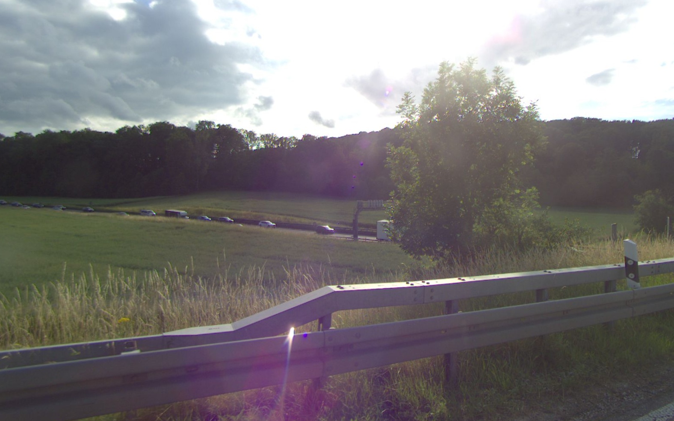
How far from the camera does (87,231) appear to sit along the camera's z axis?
2533 inches

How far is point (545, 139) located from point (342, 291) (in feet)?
47.0

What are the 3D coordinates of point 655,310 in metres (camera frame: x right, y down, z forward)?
(4.57, 1.38, 5.97)

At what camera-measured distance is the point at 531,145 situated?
13231 millimetres

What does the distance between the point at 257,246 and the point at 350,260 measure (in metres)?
14.9

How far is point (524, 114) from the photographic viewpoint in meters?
12.2

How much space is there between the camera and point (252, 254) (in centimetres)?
4188

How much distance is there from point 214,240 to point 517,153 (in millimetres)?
48235

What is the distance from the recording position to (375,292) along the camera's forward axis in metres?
25.3

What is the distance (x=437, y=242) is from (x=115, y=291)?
58.8 feet

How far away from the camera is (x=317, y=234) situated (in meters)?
65.1

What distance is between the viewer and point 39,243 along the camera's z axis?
45835 mm

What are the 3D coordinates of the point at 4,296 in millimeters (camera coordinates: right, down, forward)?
(-15449, 3840, 19845)

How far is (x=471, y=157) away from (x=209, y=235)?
53943 mm

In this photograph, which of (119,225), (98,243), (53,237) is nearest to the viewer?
(98,243)

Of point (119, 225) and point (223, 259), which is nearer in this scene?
point (223, 259)

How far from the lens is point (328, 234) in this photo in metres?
65.1

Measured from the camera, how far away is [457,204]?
43.2 ft

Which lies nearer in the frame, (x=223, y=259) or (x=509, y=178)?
(x=509, y=178)

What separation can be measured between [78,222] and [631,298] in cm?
8976

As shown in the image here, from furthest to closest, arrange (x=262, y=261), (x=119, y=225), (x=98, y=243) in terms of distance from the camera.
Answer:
(x=119, y=225)
(x=98, y=243)
(x=262, y=261)

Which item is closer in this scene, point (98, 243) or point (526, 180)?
point (526, 180)

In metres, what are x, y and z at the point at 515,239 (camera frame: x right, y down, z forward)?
(5.74, 0.91, 13.45)
